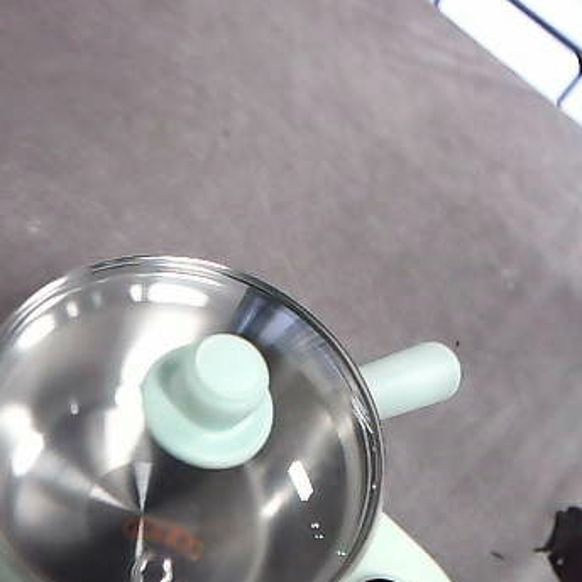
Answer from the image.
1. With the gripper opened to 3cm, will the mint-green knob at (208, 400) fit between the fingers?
nope
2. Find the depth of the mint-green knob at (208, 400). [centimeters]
25.7
